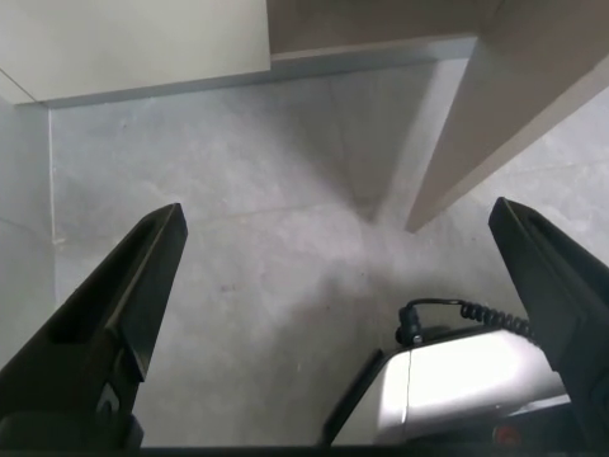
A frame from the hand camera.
Work out how far pixel (527, 183) is from the camera's viewpoint. Reply in plain English. Estimated at 32 in.
Measure how far pixel (527, 183) and pixel (453, 352) are from each other. Reply in plain English. That's roughly 19 in.
Pixel (284, 98) and pixel (88, 45): which one is nearer to the camera? Reply in plain English. Pixel (88, 45) is in front.
